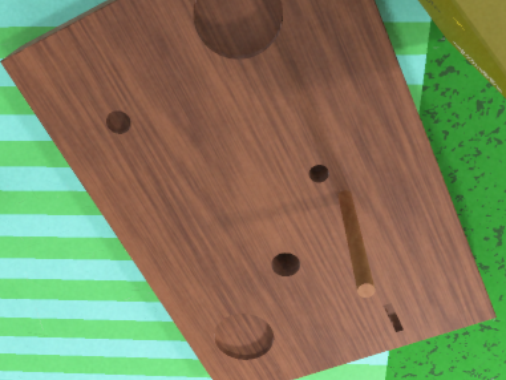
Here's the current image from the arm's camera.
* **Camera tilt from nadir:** 29 deg
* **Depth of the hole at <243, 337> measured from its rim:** 0.4 cm
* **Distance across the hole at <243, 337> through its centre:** 3.1 cm
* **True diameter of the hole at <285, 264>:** 1.4 cm
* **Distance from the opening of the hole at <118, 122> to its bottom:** 0.6 cm
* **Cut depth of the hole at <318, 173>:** 1.1 cm
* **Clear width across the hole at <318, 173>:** 0.9 cm
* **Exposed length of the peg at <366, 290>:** 6.7 cm
